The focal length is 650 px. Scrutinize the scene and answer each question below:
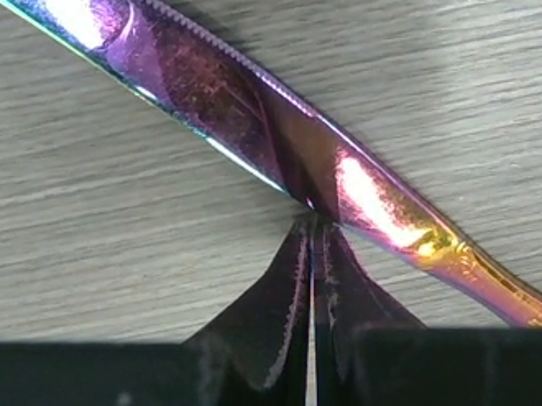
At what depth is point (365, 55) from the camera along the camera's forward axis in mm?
117

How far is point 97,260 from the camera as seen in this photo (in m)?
0.15

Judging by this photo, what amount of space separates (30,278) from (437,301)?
103mm

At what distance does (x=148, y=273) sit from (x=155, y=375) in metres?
0.13

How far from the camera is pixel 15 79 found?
0.12 meters

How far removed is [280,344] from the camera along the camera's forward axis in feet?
0.26

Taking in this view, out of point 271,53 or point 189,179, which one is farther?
point 189,179

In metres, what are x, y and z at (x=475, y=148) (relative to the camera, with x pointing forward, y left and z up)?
(0.134, -0.044, 0.012)

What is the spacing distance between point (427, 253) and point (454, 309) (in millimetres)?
32

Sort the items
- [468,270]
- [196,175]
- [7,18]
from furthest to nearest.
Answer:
[468,270] → [196,175] → [7,18]

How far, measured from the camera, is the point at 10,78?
0.12 metres

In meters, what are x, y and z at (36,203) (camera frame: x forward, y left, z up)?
(0.141, 0.049, 0.000)

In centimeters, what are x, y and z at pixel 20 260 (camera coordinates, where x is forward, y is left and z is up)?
(15.4, 5.7, -1.3)

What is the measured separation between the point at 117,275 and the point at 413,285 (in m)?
0.07

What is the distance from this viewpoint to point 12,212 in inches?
5.62

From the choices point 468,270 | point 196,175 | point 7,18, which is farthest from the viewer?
point 468,270

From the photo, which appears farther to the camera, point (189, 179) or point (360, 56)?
point (189, 179)

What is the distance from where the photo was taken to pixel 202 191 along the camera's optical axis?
0.14m

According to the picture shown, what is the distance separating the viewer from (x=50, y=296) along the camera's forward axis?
0.538ft

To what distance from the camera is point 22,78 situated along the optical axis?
11.8 centimetres

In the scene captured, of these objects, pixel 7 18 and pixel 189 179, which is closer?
pixel 7 18

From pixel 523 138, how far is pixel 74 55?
91 millimetres

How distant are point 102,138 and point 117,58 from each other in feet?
0.07
